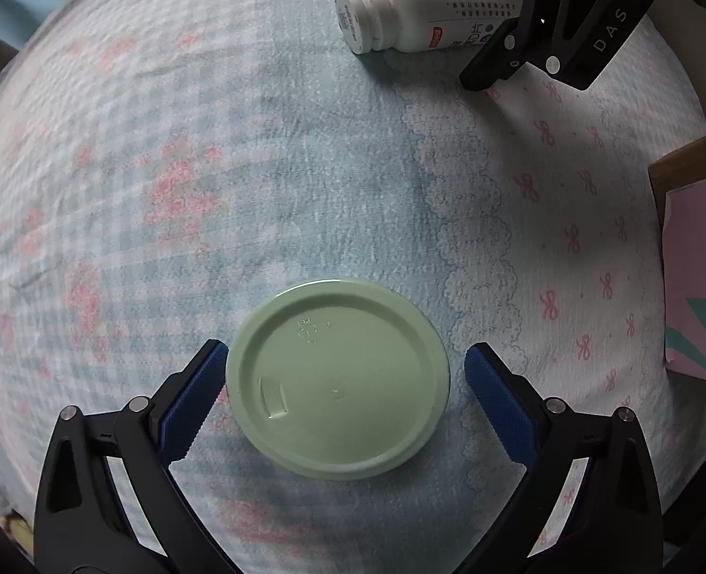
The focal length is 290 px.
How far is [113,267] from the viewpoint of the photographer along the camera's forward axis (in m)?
0.115

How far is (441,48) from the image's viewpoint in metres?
0.109

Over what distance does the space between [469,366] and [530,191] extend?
8.9 centimetres

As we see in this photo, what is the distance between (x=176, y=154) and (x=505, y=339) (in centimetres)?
18.3

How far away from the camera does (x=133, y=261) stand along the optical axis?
0.115 m

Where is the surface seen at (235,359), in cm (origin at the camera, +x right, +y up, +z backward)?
(-3.5, -2.2, -8.2)

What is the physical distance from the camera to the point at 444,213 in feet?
0.393

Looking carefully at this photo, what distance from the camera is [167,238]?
116 millimetres

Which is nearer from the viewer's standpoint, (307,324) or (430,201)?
(307,324)

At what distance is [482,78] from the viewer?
0.107m

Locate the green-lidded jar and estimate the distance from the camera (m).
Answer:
(338, 378), 0.083 m

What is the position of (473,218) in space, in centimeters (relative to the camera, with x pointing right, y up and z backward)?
(5.4, 3.0, -12.0)

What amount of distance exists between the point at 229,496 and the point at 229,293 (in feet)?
0.365

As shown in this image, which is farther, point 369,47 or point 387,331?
point 369,47

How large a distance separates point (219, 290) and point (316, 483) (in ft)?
0.336

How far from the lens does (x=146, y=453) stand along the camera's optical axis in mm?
48

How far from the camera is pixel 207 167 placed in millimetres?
116

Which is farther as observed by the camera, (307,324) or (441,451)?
(441,451)
